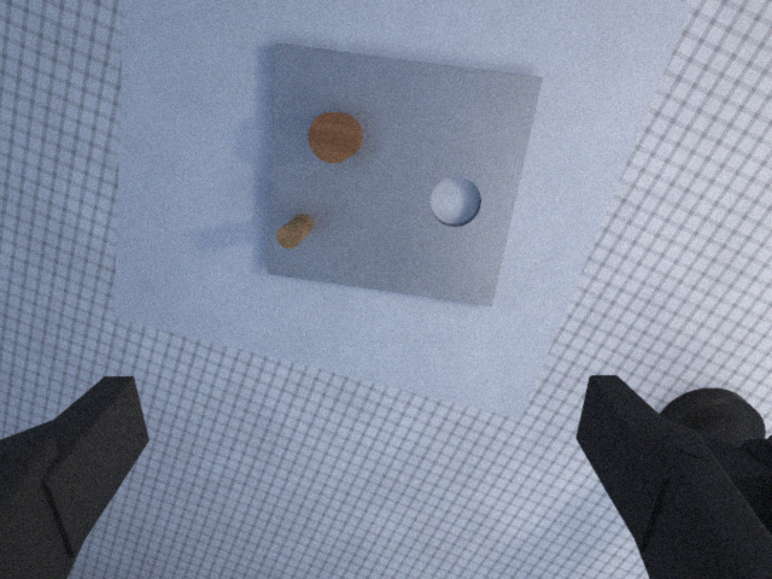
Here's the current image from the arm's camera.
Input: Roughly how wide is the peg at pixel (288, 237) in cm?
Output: 1.8 cm
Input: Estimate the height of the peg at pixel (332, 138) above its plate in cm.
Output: 3.6 cm
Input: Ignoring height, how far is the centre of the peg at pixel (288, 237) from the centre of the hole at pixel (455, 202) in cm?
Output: 13.0 cm
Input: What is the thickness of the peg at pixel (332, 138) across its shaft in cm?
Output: 3.5 cm
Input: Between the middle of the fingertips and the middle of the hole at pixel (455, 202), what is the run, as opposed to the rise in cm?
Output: 4.0 cm
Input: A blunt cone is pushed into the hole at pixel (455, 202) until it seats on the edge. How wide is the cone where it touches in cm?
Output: 4.1 cm
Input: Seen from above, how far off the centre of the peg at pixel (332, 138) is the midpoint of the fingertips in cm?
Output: 6.9 cm
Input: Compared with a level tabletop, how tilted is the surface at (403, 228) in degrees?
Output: 0°
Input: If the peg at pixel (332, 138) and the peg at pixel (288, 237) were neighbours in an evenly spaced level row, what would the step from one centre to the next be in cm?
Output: 8.0 cm
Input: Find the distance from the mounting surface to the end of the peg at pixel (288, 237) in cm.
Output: 4.5 cm
